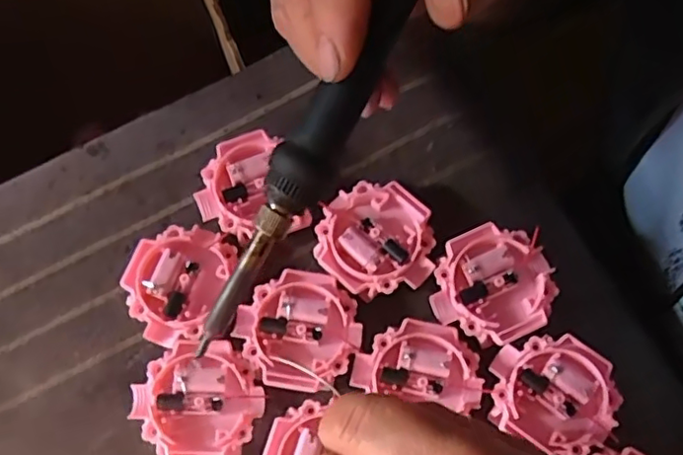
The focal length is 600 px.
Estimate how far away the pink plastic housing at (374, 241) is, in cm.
27.8
